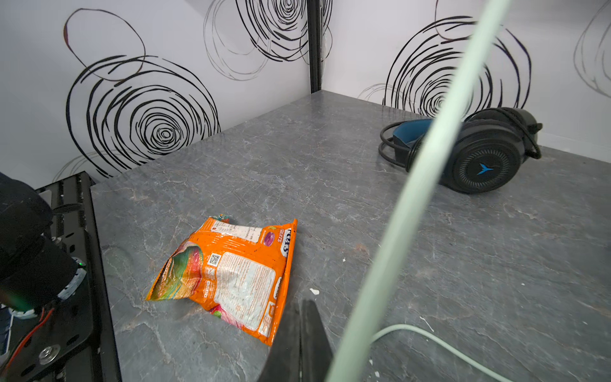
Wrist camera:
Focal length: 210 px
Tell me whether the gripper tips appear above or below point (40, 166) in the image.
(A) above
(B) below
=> B
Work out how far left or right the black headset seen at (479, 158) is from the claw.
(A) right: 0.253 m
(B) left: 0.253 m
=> A
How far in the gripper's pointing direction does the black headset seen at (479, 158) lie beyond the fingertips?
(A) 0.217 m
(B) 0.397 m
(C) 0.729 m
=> A
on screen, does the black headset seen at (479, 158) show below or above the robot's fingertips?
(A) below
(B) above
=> B
